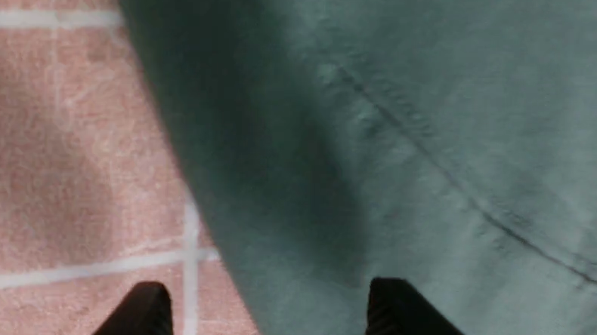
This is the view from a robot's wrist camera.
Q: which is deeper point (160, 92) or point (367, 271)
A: Point (367, 271), I'd say.
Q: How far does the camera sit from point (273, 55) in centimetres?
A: I'd estimate 11.8 cm.
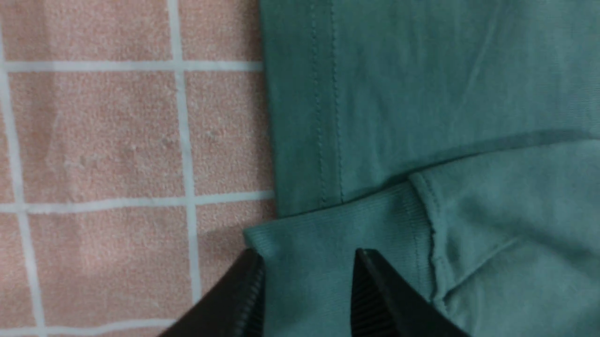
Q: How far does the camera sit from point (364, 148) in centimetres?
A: I'd estimate 13.4 cm.
